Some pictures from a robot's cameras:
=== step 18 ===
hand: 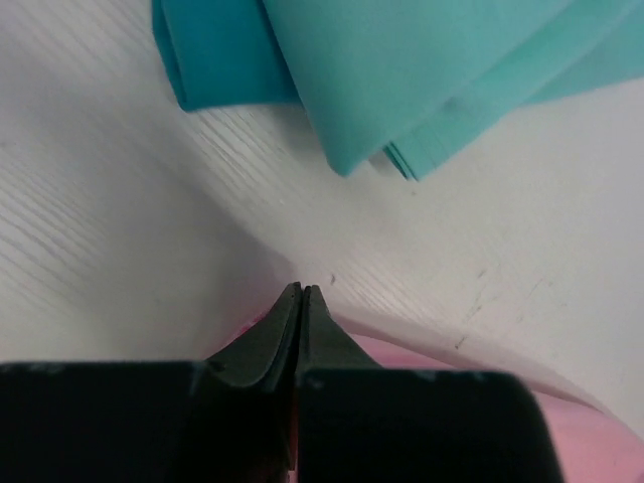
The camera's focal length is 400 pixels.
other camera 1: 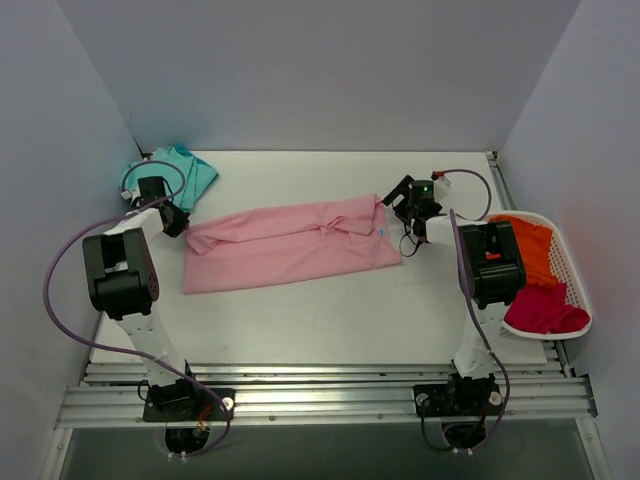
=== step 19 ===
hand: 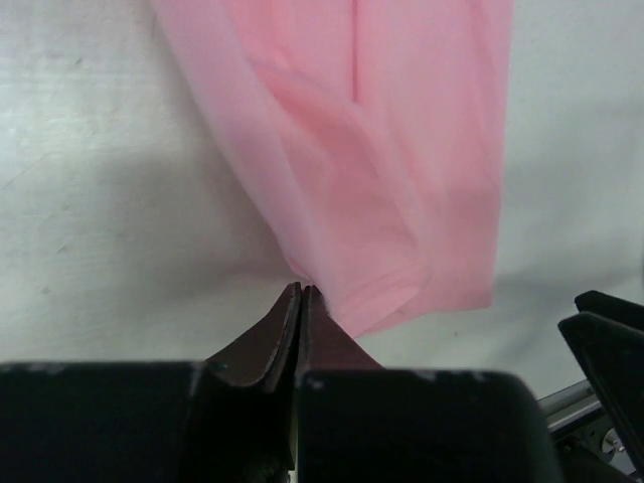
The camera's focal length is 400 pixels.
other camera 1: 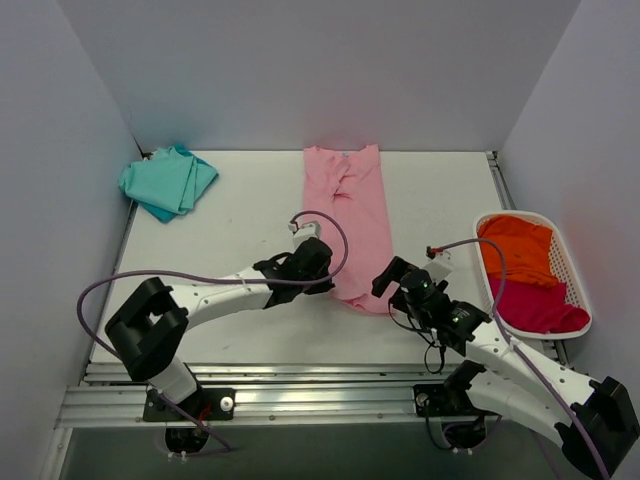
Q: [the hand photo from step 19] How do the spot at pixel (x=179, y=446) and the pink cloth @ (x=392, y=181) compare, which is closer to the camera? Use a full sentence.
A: For the spot at pixel (x=179, y=446) versus the pink cloth @ (x=392, y=181), closer to the camera is the spot at pixel (x=179, y=446).
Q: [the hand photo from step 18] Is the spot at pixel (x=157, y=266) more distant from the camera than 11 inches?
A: No
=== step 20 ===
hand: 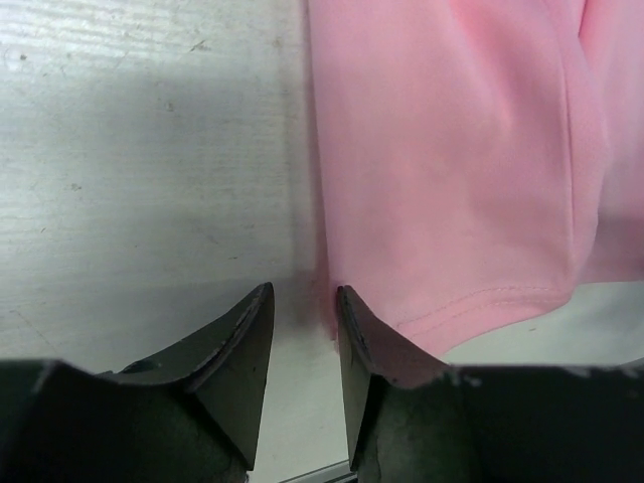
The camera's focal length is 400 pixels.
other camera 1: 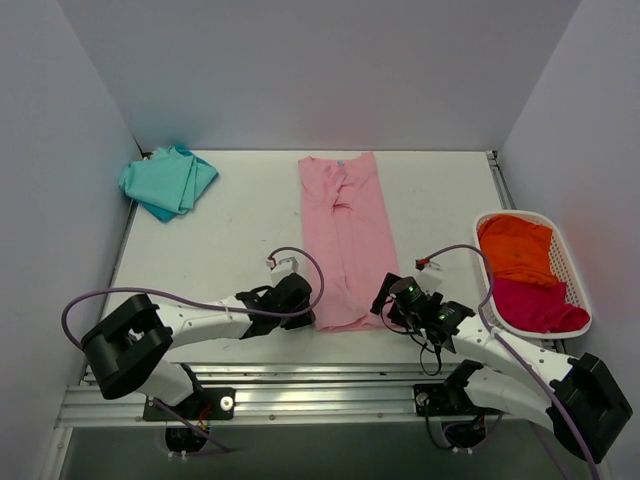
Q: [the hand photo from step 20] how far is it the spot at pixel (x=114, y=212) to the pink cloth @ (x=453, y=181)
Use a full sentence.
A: The pink cloth @ (x=453, y=181) lies at a distance from the spot at pixel (x=114, y=212) of about 5.2 inches.
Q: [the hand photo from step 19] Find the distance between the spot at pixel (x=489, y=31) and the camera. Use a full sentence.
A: The spot at pixel (x=489, y=31) has a depth from the camera of 9.7 inches.
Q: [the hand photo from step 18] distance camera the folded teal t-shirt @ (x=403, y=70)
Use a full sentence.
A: The distance between the lens and the folded teal t-shirt @ (x=403, y=70) is 4.3 inches.
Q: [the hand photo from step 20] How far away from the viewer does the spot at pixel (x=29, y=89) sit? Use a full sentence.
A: The distance between the lens and the spot at pixel (x=29, y=89) is 4.1 inches.
